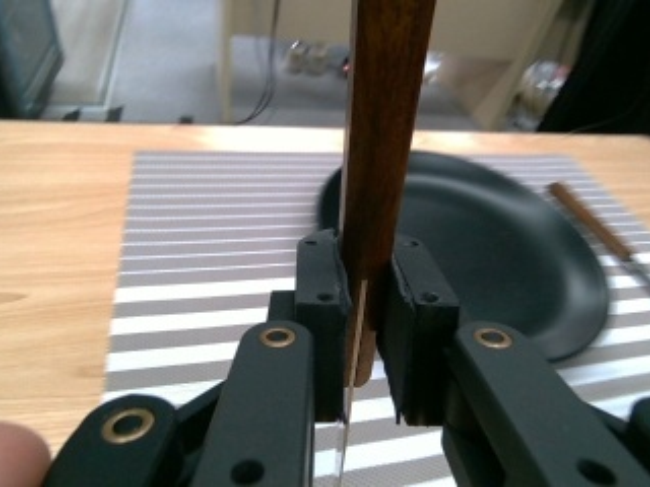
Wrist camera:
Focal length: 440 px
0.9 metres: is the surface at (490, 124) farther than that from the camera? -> yes
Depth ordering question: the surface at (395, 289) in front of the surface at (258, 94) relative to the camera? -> yes
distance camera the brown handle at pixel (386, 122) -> 0.07 metres
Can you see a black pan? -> yes
